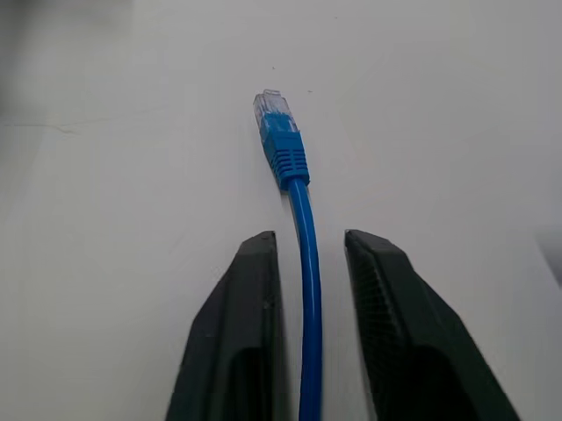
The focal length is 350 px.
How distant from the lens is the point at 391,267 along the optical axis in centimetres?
7.4

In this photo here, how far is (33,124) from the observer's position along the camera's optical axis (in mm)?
119

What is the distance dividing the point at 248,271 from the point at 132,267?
44mm

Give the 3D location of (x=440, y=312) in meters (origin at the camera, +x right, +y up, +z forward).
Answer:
(0.031, -0.019, 0.065)

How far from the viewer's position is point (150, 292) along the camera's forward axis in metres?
0.096

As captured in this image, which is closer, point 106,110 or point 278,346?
point 278,346

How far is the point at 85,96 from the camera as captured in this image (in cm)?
12.7

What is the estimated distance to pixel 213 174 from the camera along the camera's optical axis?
0.118 meters

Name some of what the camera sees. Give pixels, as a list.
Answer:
- blue cable (307, 288)

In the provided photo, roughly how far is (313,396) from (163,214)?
0.066 m

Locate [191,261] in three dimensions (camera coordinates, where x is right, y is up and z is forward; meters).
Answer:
(-0.025, -0.015, 0.102)

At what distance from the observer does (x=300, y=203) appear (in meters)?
0.103

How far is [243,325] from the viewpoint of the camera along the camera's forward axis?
63 mm

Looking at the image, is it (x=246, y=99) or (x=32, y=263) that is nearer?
(x=32, y=263)

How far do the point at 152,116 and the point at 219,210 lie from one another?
4.7cm

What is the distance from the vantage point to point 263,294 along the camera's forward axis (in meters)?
0.068

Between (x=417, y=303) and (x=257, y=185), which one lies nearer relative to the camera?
(x=417, y=303)
